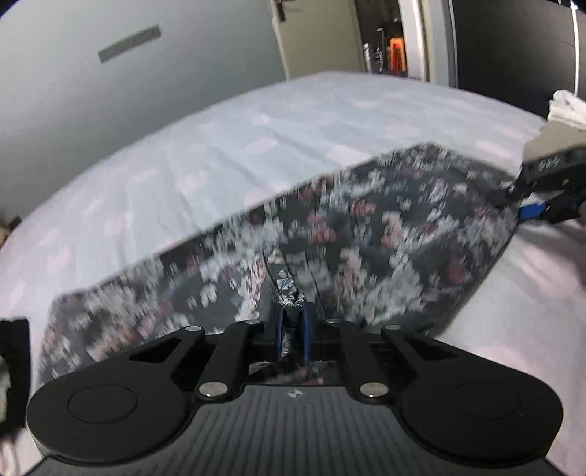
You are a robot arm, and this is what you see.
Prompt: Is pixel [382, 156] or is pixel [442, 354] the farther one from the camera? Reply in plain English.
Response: Farther: pixel [382, 156]

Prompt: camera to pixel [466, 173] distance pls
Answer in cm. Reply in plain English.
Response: 27.5 centimetres, roughly.

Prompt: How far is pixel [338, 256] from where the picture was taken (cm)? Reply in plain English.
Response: It's 24.1 centimetres away.

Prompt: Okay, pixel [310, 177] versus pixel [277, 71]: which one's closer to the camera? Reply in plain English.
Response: That's pixel [310, 177].

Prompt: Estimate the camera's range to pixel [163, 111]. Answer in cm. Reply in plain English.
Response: About 149.7 centimetres from the camera.

